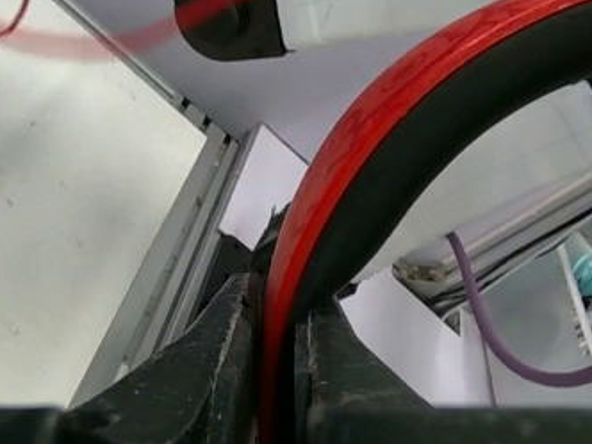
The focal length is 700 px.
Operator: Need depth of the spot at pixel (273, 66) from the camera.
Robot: Approximately 741 millimetres
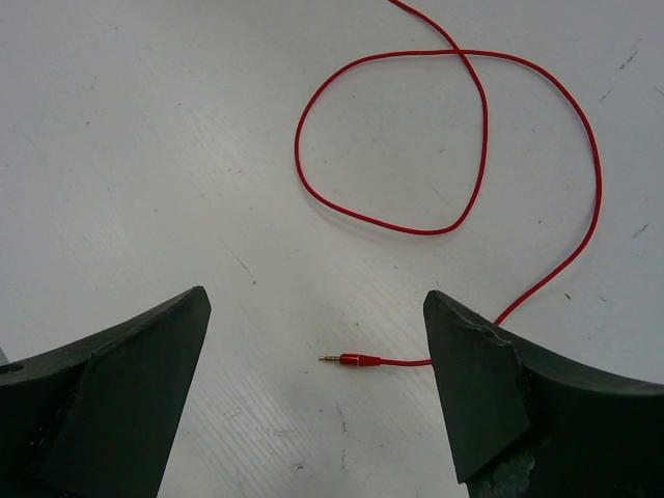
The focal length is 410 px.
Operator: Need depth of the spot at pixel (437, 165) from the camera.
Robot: Approximately 284 millimetres
